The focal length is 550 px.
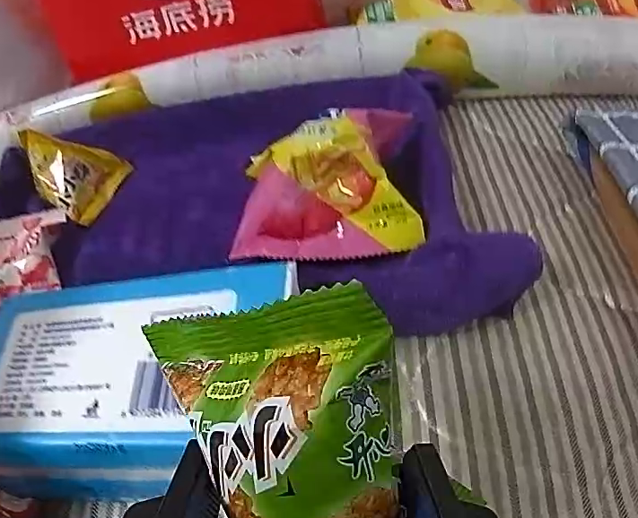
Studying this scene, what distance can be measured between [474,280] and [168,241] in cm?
19.6

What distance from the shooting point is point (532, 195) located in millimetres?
337

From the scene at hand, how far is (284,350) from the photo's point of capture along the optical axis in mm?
97

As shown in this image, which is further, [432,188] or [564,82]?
[564,82]

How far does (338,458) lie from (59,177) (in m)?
0.350

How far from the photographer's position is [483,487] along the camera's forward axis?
210 mm

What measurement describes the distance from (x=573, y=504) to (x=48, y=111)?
17.83 inches

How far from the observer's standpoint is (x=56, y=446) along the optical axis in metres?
0.189

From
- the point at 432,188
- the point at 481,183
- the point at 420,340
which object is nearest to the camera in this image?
the point at 420,340

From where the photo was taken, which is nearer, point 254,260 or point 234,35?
point 254,260

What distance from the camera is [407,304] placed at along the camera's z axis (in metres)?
0.250

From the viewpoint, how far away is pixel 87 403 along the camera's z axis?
0.197m

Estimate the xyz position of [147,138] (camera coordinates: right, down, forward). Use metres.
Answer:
(-0.133, -0.097, 0.414)

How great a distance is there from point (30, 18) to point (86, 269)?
0.271 m

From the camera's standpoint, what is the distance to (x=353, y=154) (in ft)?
0.936

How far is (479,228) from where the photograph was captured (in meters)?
0.321

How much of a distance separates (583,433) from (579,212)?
15.3cm

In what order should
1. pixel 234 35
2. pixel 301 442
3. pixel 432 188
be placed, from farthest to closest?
pixel 234 35 → pixel 432 188 → pixel 301 442

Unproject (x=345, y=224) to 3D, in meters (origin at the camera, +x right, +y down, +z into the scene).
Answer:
(0.014, -0.019, 0.297)

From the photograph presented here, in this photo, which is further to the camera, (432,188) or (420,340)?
(432,188)

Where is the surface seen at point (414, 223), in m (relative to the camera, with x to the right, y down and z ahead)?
(0.050, -0.019, 0.288)

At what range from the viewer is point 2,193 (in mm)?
384
